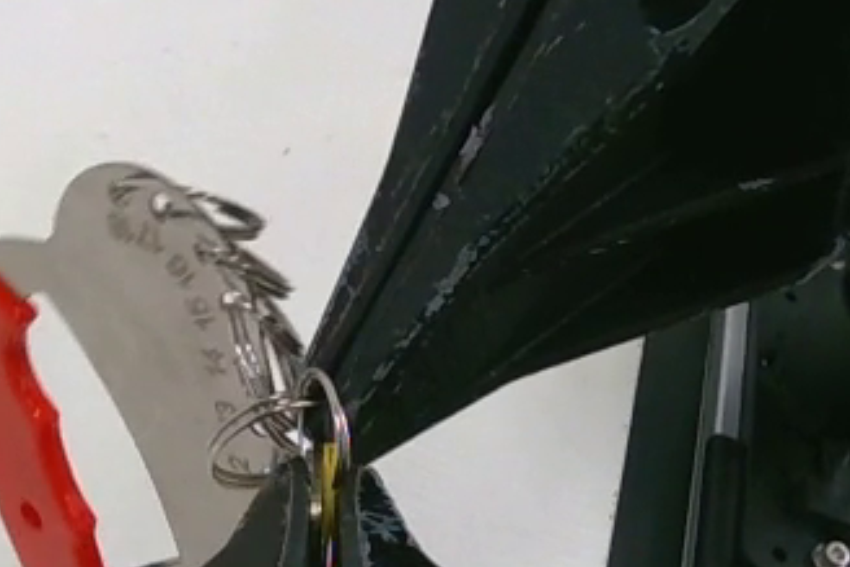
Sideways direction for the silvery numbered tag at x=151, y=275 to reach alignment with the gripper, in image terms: right.
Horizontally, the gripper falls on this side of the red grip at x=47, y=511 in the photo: right
